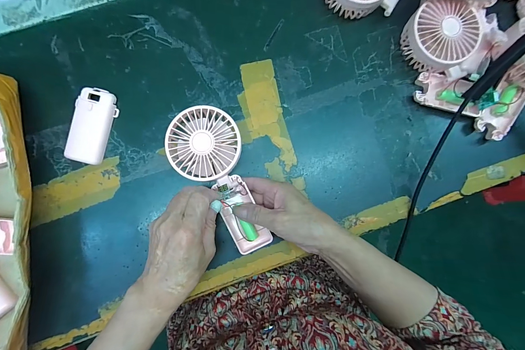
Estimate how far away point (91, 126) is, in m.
0.312
